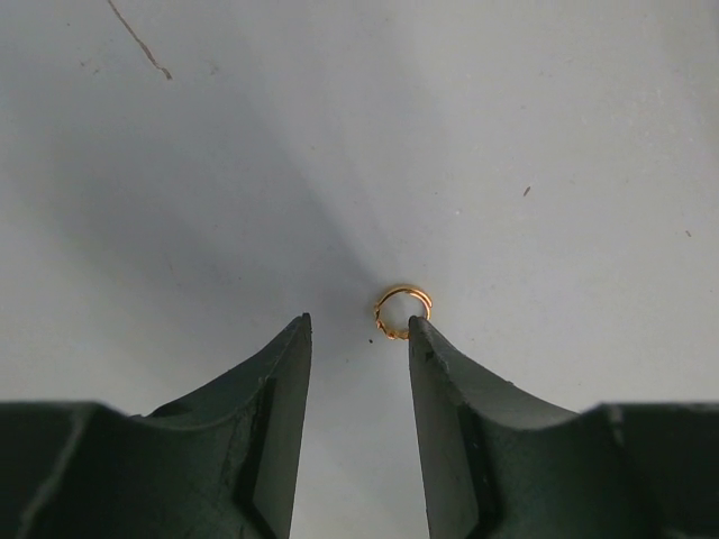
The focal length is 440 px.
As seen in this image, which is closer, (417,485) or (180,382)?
(180,382)

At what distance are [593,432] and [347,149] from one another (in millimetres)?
114

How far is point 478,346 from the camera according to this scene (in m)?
0.165

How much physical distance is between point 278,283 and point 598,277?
111 millimetres

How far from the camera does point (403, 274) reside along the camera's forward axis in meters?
0.153

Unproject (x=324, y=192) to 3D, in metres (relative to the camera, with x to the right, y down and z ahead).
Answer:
(-0.013, -0.026, 0.141)

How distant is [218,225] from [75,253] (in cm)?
5.5

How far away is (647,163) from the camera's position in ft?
0.435

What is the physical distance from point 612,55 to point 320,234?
0.100 meters

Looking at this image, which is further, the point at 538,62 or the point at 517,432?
the point at 538,62

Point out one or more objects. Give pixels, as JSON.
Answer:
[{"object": "small gold ring", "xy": [402, 311]}]

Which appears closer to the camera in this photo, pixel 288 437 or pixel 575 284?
pixel 288 437

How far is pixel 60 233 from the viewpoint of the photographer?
151mm

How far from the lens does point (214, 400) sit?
7.9 centimetres

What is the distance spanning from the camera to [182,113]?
132 mm

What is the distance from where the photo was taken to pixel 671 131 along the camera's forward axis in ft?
0.421

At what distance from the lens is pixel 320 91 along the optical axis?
0.419 ft

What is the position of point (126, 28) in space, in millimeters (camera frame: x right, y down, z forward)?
(-67, -69, 123)
